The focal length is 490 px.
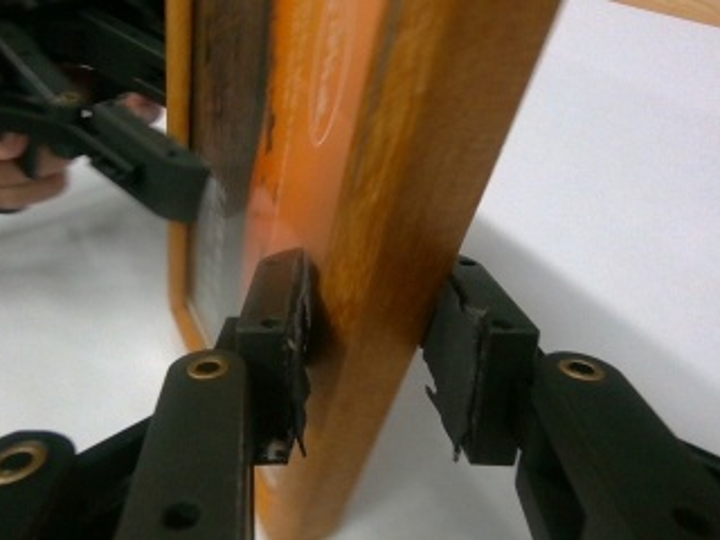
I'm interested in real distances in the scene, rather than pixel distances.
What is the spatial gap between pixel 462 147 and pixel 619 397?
0.129ft

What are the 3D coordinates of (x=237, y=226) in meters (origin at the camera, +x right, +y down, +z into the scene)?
(-0.035, -0.012, 0.136)

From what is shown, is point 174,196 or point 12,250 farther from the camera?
point 12,250

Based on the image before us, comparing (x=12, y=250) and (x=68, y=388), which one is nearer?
(x=68, y=388)

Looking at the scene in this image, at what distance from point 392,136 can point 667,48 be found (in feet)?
1.088

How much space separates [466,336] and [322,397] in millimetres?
32

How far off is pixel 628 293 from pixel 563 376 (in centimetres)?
15.5

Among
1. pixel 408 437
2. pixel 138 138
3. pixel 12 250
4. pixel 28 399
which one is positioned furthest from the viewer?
pixel 12 250

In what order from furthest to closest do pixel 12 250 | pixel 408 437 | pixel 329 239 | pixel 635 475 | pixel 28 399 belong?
1. pixel 12 250
2. pixel 28 399
3. pixel 408 437
4. pixel 329 239
5. pixel 635 475

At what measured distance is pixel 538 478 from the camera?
71 mm

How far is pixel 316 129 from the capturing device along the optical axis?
0.083 meters

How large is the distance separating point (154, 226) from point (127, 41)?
118 millimetres

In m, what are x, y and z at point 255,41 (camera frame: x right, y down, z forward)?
(-0.021, -0.047, 0.098)

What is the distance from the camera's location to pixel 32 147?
0.174 metres

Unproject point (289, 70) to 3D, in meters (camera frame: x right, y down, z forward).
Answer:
(-0.013, -0.037, 0.089)

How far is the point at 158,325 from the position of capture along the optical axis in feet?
0.734

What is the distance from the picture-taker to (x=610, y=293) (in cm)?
20.5

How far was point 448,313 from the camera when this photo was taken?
85 mm

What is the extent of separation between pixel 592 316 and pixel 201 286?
0.497 feet

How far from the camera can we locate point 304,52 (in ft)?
0.275

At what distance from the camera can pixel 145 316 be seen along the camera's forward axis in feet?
0.748

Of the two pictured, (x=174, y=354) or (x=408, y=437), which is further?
(x=174, y=354)

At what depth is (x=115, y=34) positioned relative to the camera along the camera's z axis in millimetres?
176
